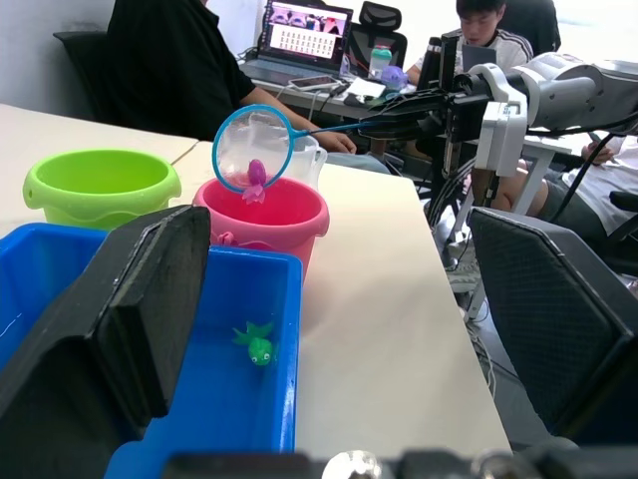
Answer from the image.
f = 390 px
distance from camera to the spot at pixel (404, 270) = 17.9 in
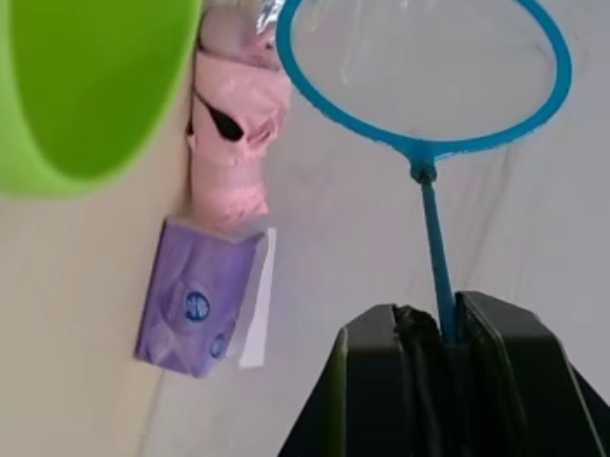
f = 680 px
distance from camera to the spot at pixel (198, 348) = 23.0 in
